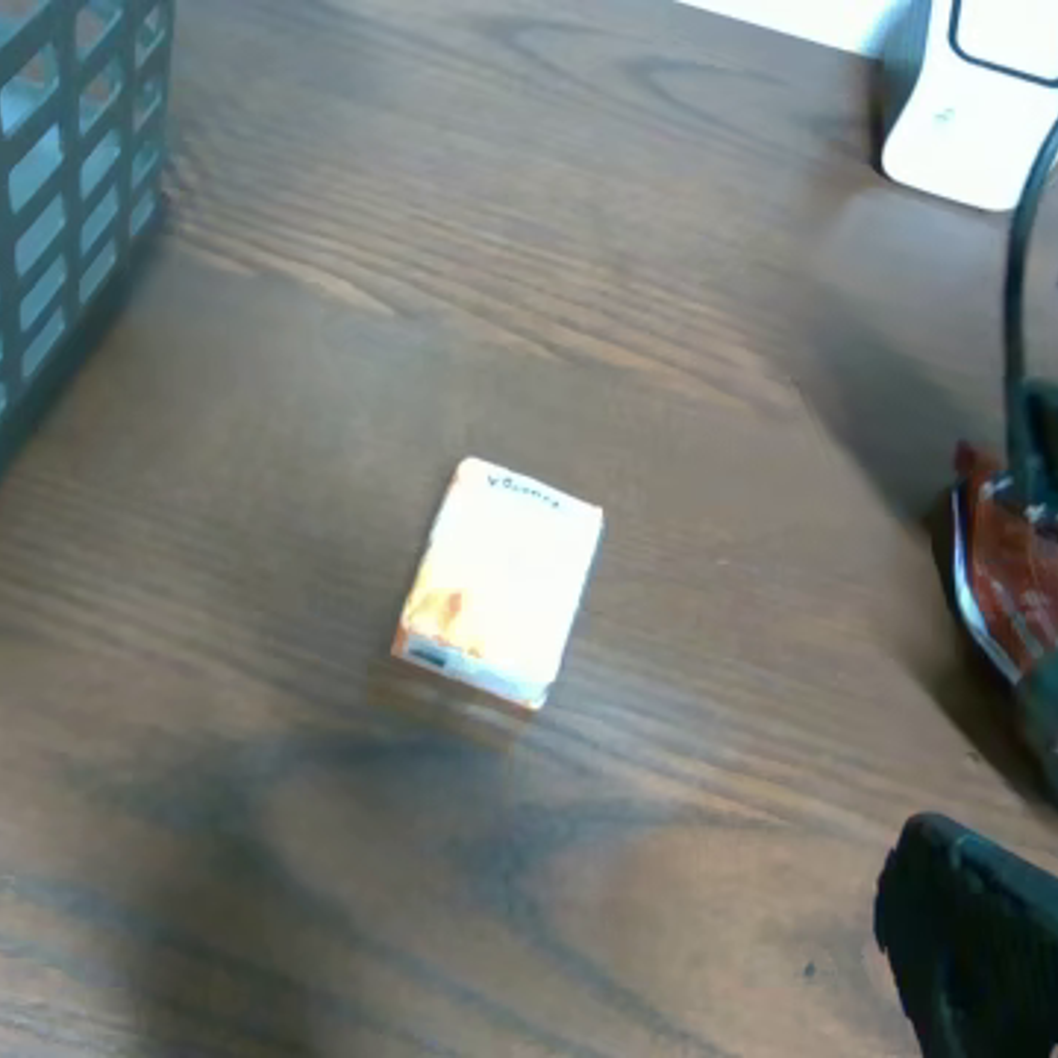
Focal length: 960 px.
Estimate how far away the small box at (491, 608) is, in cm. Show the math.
Real span ≈ 7.3 cm
Edge pixels: (464, 682), (537, 484)
Span in pixels = √((537 − 464)² + (682 − 484)²) = 211 px
Distance = focal length × real span / span in pixels = 960 × 7.3 / 211 = 33.2 cm
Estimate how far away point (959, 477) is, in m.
0.38
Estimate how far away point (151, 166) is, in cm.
32.2
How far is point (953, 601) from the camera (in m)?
0.37
